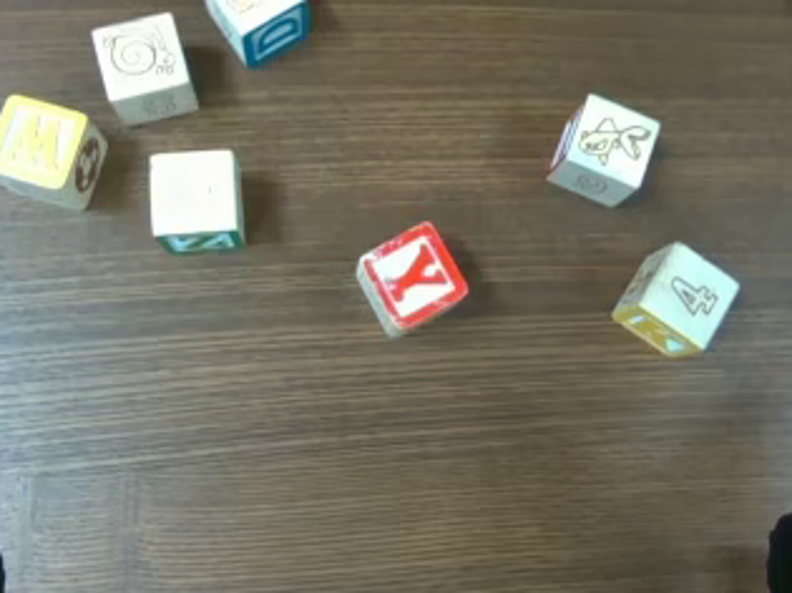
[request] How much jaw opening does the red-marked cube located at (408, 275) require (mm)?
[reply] 32 millimeters
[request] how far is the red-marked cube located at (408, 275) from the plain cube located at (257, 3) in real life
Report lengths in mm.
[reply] 119 millimeters
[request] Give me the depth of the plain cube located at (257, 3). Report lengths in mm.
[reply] 309 millimeters
